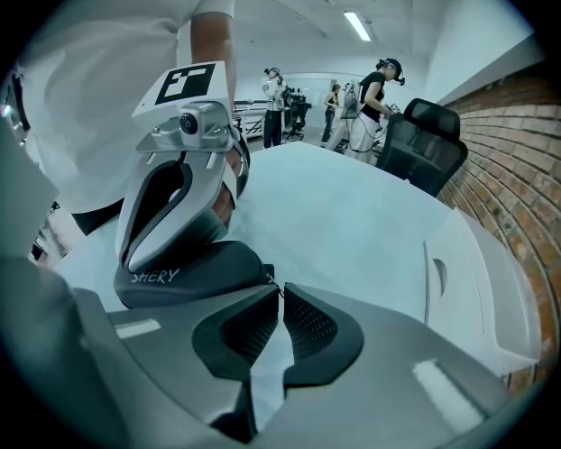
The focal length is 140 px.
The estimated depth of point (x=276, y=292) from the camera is 10.0 cm.
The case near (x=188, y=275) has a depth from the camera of 8.6 cm.
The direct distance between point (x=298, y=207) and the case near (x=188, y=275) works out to 18.7 cm.
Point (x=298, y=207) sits 23.1 cm from the camera.
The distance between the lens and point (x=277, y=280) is 14.7 cm.
